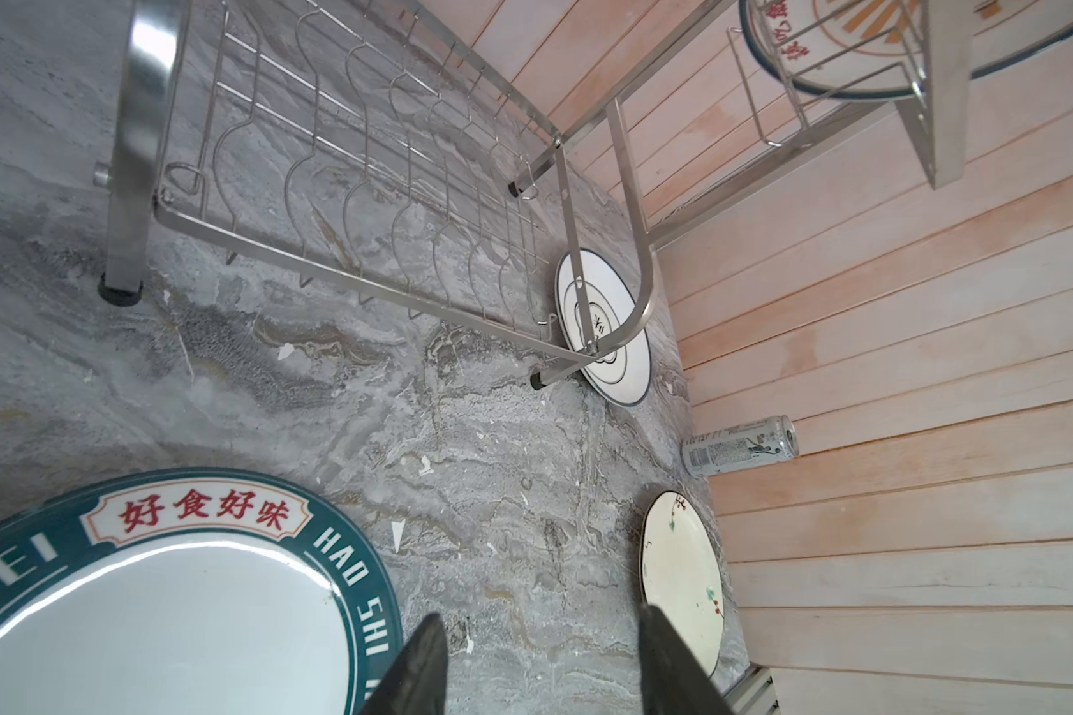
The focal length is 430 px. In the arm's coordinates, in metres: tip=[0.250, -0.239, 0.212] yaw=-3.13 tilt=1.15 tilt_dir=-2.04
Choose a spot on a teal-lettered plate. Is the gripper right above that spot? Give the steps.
Teal-lettered plate: pixel (141, 629)
Where the gripper would land: (249, 633)
Error right in the picture ~ -0.044 m
Error up in the picture ~ 0.002 m
Picture right, in the arm's axes = (cos(yaw), sin(yaw)) = (cos(-3.13), sin(-3.13)) = (-1.000, -0.012)
Picture up, in the arm's axes = (-sin(yaw), cos(yaw)) = (0.012, -1.000)
Move = error right * picture right + error up * picture up = -0.044 * (-1.000, -0.012) + 0.002 * (0.012, -1.000) = (0.044, -0.001) m
New position = tip + move = (0.250, -0.239) + (0.044, -0.001) = (0.294, -0.240) m
Length of the move = sqrt(0.044**2 + (-0.001)**2) = 0.044 m
Lined up (within 0.02 m)? 0.044 >= 0.02, so no
